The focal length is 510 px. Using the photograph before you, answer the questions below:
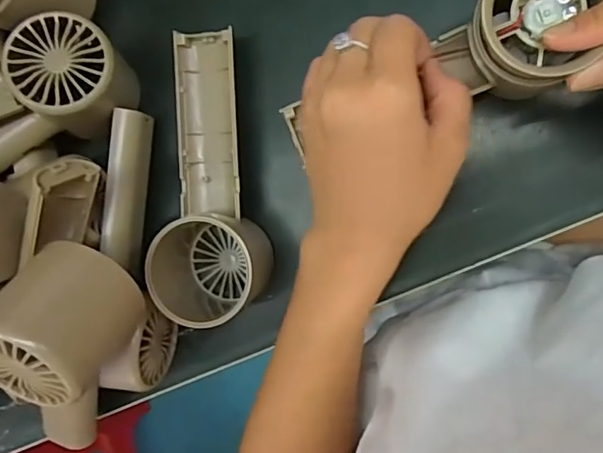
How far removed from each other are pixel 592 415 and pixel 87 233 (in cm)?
25.3

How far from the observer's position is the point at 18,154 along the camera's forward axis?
0.291 metres

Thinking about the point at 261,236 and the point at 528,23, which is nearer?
the point at 528,23

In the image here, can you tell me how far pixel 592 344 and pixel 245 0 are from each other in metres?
0.262

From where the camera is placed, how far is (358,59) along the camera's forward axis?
0.225 meters

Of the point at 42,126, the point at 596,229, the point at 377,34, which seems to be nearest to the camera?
the point at 377,34

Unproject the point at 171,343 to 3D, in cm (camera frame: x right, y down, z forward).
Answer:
(-7.9, 7.1, 32.2)

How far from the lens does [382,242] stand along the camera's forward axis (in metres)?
0.236

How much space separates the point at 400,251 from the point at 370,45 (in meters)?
0.096

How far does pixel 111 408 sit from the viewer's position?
0.331m

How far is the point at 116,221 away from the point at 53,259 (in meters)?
0.056

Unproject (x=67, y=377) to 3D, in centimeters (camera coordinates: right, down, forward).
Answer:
(-9.6, 6.2, 21.8)

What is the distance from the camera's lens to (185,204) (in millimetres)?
290

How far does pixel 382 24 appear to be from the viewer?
23.1cm

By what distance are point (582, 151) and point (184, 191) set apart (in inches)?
9.02

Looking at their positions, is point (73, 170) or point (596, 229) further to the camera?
point (596, 229)

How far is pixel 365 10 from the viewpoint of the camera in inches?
11.74

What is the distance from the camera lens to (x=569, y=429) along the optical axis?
0.181 m

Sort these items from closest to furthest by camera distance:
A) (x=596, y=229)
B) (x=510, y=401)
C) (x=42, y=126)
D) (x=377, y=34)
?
(x=510, y=401), (x=377, y=34), (x=42, y=126), (x=596, y=229)

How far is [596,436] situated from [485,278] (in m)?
0.181

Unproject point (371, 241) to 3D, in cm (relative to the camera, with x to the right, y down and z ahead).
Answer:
(3.3, 0.7, 23.5)

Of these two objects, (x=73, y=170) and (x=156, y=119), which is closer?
(x=73, y=170)

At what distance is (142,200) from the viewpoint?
0.309 meters
